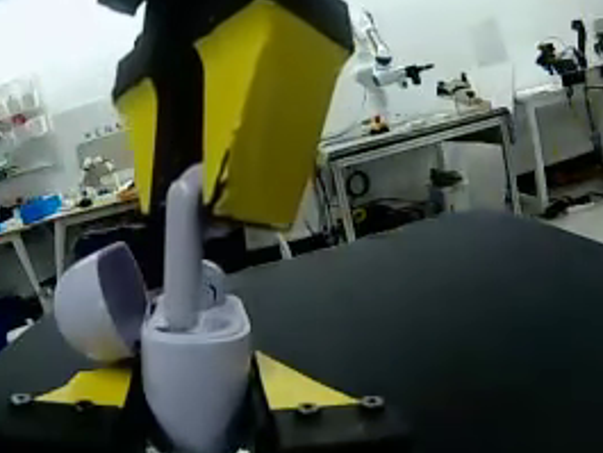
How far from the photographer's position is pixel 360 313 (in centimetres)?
45.5

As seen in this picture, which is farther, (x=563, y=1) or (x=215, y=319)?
(x=563, y=1)

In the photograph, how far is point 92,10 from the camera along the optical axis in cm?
280.6

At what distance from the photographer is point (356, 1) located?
2874 mm

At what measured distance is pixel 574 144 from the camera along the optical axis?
334.1cm

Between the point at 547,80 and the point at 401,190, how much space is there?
138.7 centimetres

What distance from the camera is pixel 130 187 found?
2.780 meters

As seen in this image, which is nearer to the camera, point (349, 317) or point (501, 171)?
point (349, 317)

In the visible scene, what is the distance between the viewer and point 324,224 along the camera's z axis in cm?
303.2

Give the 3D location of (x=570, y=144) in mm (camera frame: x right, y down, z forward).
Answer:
(2153, -568, 3337)

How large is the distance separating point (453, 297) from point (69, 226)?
268.3 centimetres

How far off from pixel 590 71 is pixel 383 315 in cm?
290.7

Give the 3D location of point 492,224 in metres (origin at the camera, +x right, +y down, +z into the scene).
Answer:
(0.251, 0.002, 0.595)

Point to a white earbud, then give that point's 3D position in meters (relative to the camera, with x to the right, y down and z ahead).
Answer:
(183,249), at (-0.026, 0.005, 0.103)

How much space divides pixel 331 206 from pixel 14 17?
2580 millimetres

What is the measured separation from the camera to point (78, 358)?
1.526ft

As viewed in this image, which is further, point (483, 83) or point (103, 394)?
point (483, 83)

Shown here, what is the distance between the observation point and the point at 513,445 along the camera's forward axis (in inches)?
8.99

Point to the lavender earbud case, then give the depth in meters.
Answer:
[199, 367], 0.093 meters
